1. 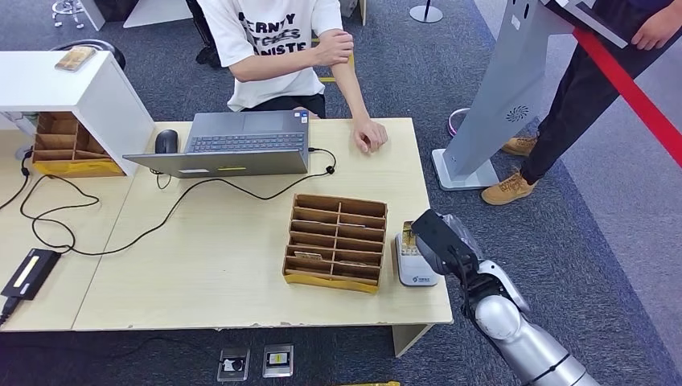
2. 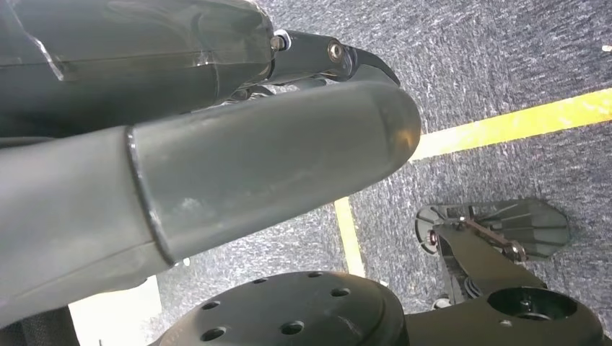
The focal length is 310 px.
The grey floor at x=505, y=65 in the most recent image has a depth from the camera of 50 centimeters.
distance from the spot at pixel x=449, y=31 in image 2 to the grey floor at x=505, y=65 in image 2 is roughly 11 centimeters
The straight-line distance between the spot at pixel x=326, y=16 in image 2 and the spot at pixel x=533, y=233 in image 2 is 59 centimeters.
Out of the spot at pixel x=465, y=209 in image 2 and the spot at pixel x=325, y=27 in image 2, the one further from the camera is the spot at pixel x=325, y=27 in image 2.
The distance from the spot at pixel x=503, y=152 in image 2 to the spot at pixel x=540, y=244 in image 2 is 15 centimeters.
